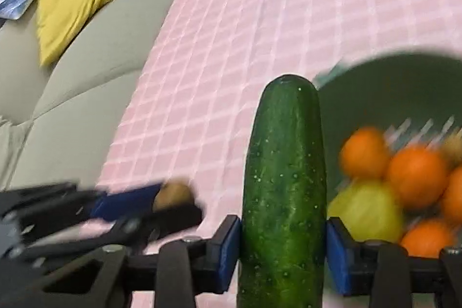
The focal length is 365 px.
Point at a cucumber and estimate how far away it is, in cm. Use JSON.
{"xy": [283, 186], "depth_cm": 13.2}
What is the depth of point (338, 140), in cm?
31.9
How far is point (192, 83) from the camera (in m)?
0.562
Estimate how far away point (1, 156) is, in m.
0.814
